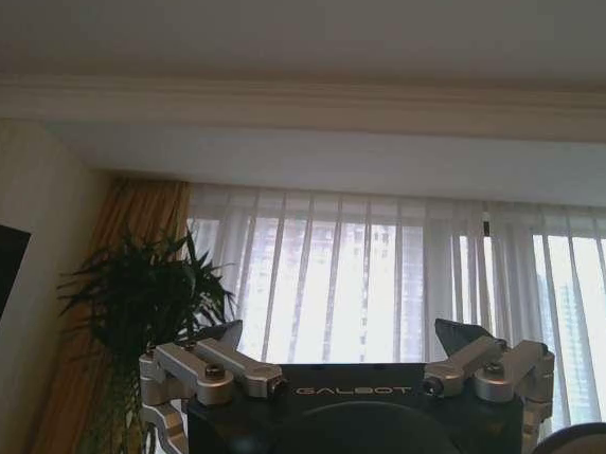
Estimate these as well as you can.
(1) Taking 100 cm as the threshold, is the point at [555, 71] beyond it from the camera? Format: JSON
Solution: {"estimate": true}
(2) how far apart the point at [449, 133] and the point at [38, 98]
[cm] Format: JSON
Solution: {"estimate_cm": 204}
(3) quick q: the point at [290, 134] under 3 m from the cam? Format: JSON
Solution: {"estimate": true}
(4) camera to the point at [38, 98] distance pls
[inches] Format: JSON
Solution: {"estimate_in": 85}
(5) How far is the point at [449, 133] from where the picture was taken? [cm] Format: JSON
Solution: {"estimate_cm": 190}
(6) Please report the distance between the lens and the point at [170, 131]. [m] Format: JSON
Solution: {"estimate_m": 2.12}
